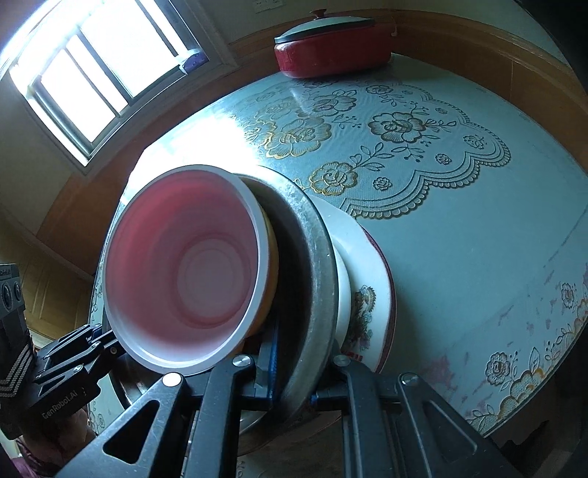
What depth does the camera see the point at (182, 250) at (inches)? about 6.0in
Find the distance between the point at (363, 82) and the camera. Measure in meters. about 0.340m
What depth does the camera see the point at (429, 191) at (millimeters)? about 185mm
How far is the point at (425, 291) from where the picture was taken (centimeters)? about 14.9cm
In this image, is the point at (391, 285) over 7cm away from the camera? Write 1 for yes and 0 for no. 1
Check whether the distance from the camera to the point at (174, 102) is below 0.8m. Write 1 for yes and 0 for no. 0
